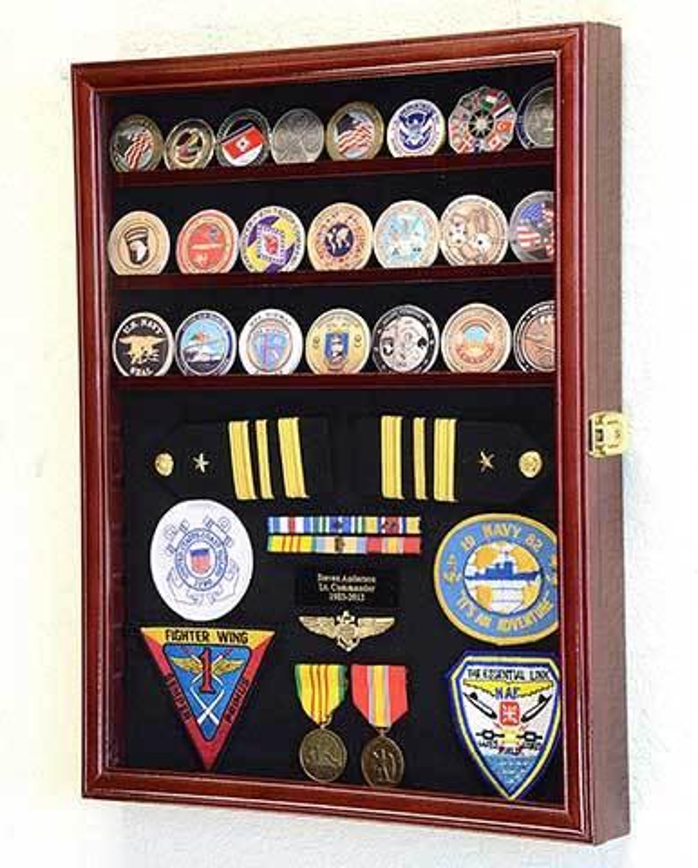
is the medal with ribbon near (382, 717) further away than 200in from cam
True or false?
False
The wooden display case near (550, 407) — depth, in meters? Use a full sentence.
Along the camera's viewing axis, the wooden display case near (550, 407) is 1.907m out.
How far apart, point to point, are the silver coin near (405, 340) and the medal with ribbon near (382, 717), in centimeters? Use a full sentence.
The silver coin near (405, 340) and the medal with ribbon near (382, 717) are 24.6cm apart.
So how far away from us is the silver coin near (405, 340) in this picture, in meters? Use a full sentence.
Relative to the camera, the silver coin near (405, 340) sits at a depth of 1.944m.
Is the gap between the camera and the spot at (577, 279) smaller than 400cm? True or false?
True
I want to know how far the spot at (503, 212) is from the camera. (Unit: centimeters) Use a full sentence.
The range from the camera to the spot at (503, 212) is 191.5cm.
